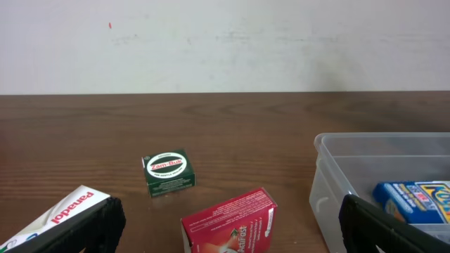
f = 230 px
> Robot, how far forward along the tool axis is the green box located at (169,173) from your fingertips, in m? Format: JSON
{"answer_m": 0.183}
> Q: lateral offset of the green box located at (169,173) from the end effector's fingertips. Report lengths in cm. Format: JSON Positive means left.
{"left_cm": 7.8}
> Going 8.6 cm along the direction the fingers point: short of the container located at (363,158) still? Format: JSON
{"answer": true}
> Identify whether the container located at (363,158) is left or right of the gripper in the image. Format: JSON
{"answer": "right"}
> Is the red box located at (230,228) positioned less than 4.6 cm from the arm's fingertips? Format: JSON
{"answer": false}
